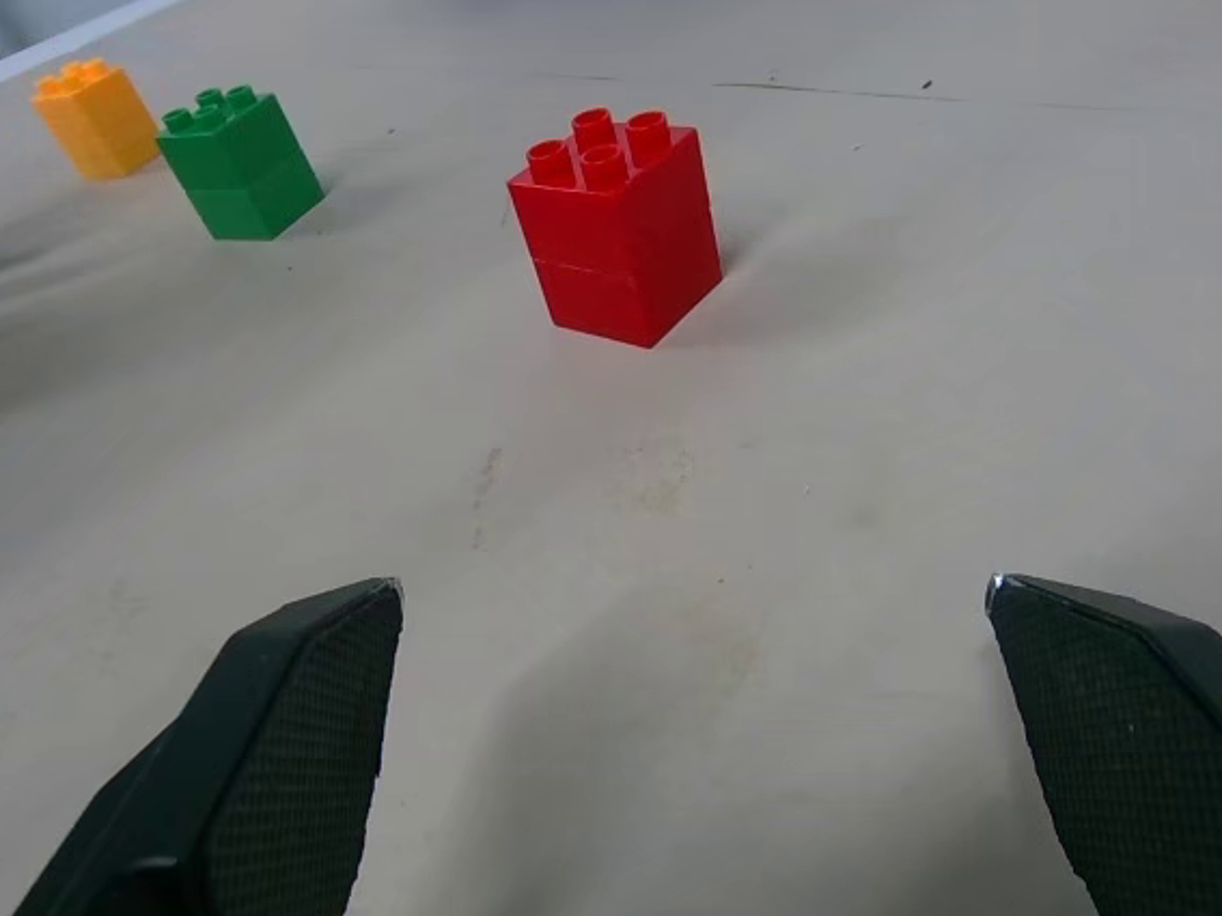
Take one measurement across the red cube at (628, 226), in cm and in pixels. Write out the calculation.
Actual size: about 4.2 cm
Edges: (526, 245), (713, 211)
Size in the image = sqrt((713 - 526)^2 + (245 - 211)^2) = 190 px
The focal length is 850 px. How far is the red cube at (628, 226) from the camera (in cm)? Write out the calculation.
Depth = focal length * actual size / size in the image = 850 * 4.2 / 190 = 18.8 cm
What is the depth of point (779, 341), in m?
0.174
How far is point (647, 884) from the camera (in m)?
0.105
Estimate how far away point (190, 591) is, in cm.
16.6
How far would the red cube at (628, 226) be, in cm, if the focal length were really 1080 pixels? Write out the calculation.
Depth = focal length * actual size / size in the image = 1080 * 4.2 / 190 = 23.9 cm
